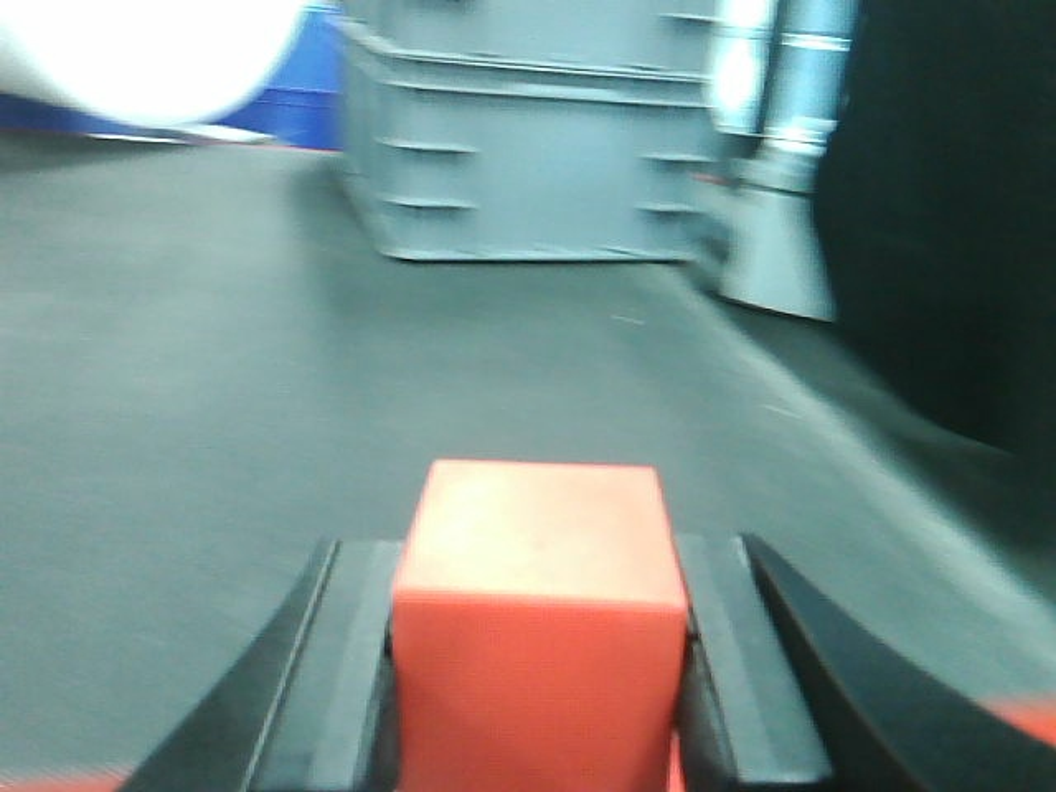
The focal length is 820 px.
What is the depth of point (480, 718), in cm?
9.2
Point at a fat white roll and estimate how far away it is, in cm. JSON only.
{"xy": [134, 51], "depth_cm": 117.2}
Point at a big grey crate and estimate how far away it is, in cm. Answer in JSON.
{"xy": [528, 150], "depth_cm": 93.2}
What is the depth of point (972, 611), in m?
0.49
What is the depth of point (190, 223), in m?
1.00
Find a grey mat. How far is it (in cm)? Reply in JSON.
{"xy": [249, 413], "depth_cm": 61.4}
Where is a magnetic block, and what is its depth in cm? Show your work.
Location: (538, 650)
Edges: (391, 625), (688, 625)
Size in the image = 688 - 391 = 297 px
Physical size ≈ 3.2 cm
Depth = focal length × physical size / size in the image = 820 × 3.2 / 297 = 8.8 cm
